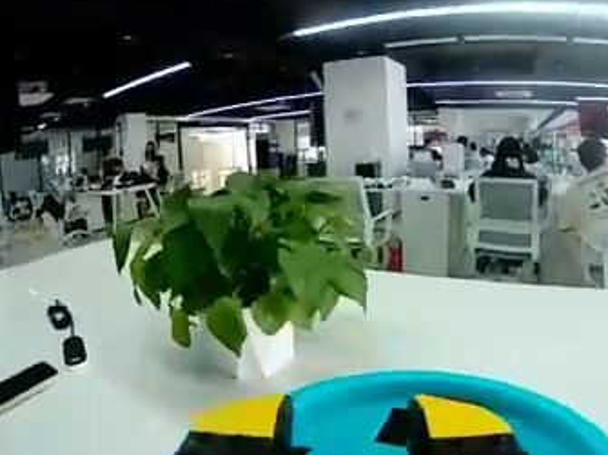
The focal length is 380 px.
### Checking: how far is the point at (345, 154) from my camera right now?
I'd estimate 482.9 cm.

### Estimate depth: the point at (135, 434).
Maybe 41.1 cm.

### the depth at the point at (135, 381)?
Maybe 53.4 cm.

